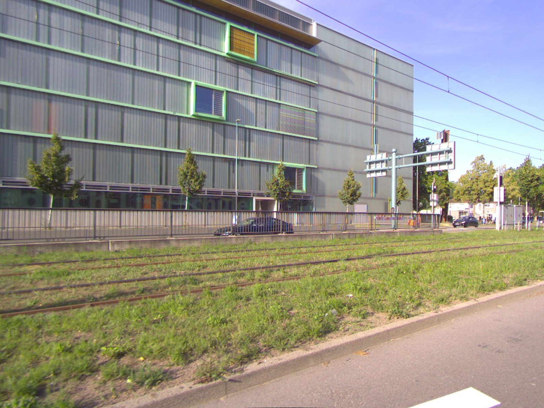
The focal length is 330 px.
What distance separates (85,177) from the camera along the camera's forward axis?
3054 cm

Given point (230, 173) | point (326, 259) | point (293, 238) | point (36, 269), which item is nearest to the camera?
point (36, 269)

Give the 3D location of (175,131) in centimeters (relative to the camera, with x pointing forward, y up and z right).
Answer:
(3495, 720, -982)

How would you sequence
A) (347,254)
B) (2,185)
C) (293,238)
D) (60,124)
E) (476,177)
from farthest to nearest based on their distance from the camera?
1. (476,177)
2. (60,124)
3. (2,185)
4. (293,238)
5. (347,254)

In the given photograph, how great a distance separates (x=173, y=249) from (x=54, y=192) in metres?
19.1

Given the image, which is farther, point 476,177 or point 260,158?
point 476,177

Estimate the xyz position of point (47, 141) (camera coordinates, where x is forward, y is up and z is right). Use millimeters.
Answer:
(29120, 5056, -18828)

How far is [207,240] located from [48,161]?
17390mm

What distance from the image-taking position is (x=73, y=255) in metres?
9.59

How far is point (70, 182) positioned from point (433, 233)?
2928 centimetres

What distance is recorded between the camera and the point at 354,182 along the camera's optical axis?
41.2 metres

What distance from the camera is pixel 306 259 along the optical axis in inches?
353

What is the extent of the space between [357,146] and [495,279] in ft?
149

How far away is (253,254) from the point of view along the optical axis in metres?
9.53

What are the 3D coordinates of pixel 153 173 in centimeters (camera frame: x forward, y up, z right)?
(3363, 288, -1164)

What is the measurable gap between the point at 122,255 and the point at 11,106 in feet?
86.1

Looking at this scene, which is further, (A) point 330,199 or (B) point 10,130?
(A) point 330,199

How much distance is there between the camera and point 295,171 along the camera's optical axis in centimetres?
4421

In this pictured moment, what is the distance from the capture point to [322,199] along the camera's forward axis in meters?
45.7

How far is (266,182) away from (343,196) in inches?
441

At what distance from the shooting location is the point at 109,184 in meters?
33.9

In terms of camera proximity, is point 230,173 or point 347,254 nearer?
point 347,254

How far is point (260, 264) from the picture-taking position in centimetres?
836
